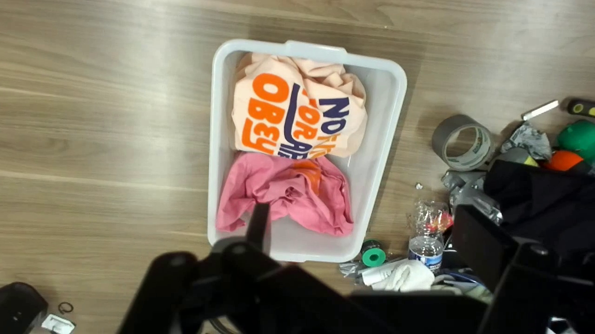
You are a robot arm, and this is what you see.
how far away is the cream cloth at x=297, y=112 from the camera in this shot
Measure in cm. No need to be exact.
Around 50 centimetres.
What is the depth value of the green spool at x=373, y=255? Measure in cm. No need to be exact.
Roughly 72 centimetres from the viewpoint.
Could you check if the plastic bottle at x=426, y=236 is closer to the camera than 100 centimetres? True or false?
True.
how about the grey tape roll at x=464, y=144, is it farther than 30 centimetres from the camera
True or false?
True.
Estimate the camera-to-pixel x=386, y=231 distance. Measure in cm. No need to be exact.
That's 71 centimetres.
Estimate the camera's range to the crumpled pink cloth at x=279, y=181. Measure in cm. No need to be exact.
I'd estimate 58 centimetres.
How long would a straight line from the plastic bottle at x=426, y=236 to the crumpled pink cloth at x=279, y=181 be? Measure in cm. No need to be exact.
roughly 32 centimetres
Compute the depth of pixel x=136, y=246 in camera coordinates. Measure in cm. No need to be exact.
Close to 72 centimetres.
